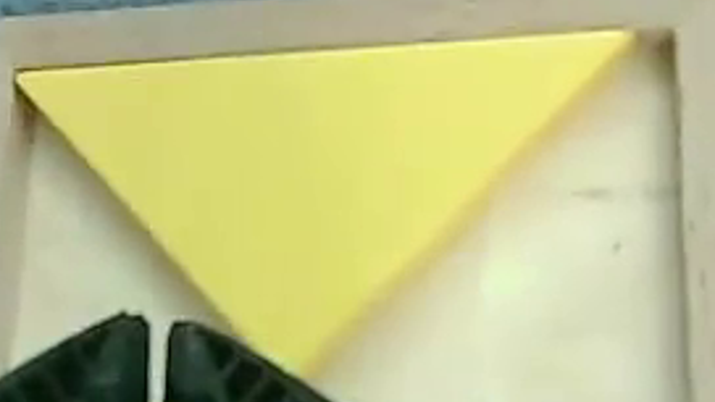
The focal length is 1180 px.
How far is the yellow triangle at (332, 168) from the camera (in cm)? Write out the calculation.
Actual size ≈ 4.1 cm
Edges: (325, 51), (344, 332)
Size in pixels = √((344 − 325)² + (332 − 51)²) = 282 px
Distance = focal length × actual size ÷ size in pixels = 1180 × 4.1 ÷ 282 = 17.2 cm
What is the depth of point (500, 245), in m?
0.17
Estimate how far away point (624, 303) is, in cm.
16.0
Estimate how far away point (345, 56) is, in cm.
17.5
